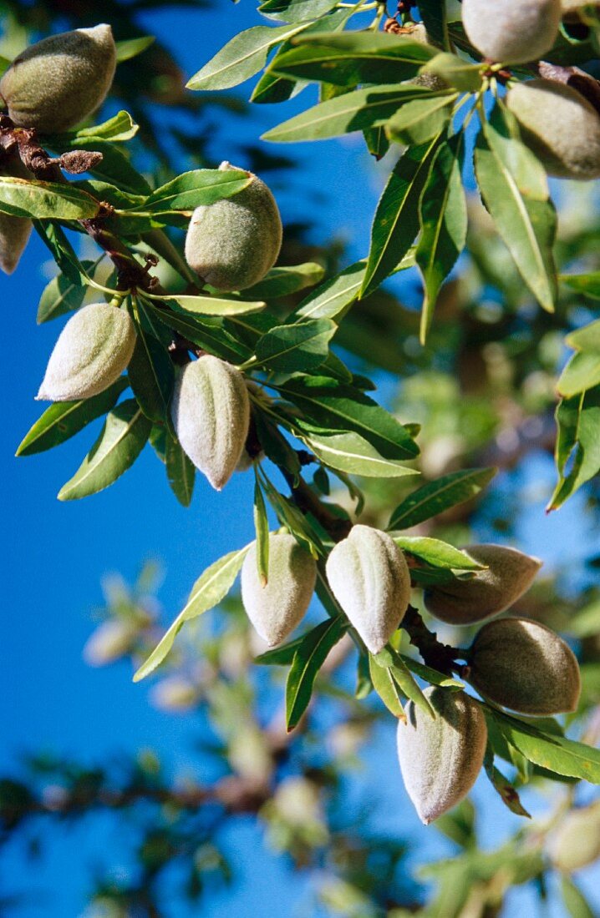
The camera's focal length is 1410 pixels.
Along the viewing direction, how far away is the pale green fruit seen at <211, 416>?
Approximately 416 millimetres.

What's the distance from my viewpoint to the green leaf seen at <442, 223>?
Approximately 400 millimetres.

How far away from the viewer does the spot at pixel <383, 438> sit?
Approximately 449 millimetres.

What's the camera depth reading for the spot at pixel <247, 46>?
Approximately 454 millimetres.

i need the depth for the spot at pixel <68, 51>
Approximately 431 millimetres.

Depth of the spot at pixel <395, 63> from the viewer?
Approximately 391 millimetres.

